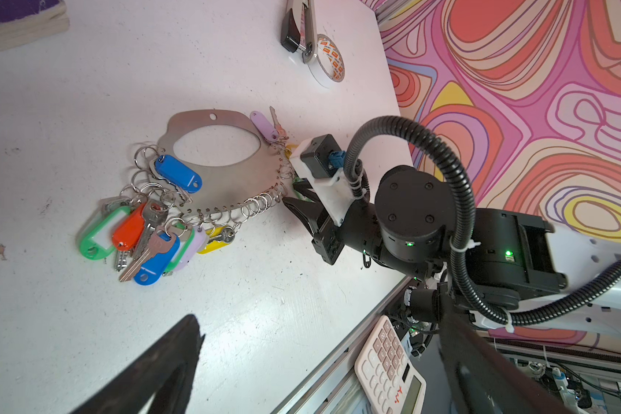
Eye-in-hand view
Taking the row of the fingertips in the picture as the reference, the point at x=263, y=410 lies below it.
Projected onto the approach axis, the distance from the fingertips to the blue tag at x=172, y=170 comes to 17 centimetres.
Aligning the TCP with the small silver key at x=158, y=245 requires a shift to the left.
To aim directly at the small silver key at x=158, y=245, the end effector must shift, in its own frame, down.
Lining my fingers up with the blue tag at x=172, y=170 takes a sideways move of 15 centimetres left.
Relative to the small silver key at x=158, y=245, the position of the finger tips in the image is lower.
